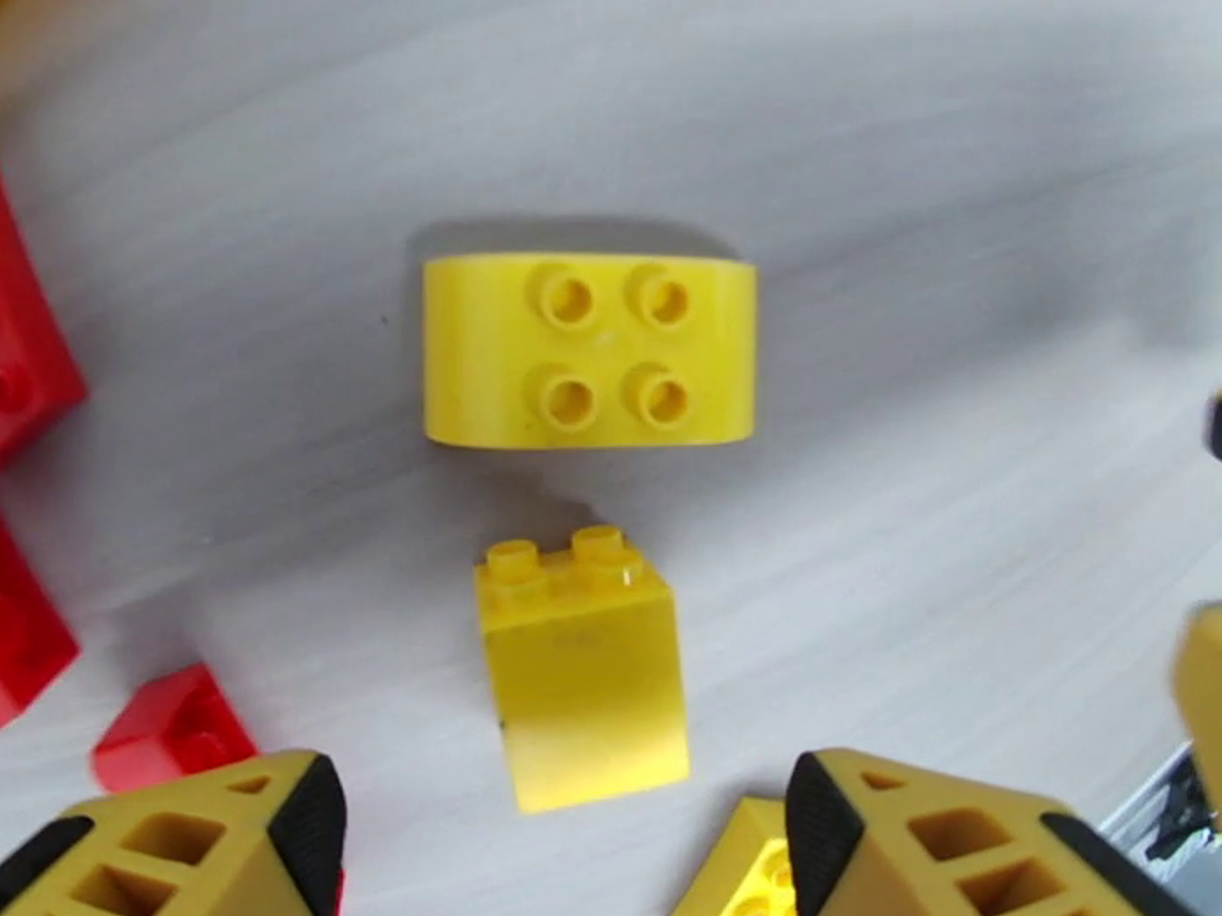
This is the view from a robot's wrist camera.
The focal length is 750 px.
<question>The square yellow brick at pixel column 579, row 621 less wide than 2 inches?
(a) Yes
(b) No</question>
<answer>a</answer>
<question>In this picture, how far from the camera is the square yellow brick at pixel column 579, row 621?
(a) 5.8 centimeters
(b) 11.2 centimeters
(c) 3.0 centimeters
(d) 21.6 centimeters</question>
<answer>b</answer>
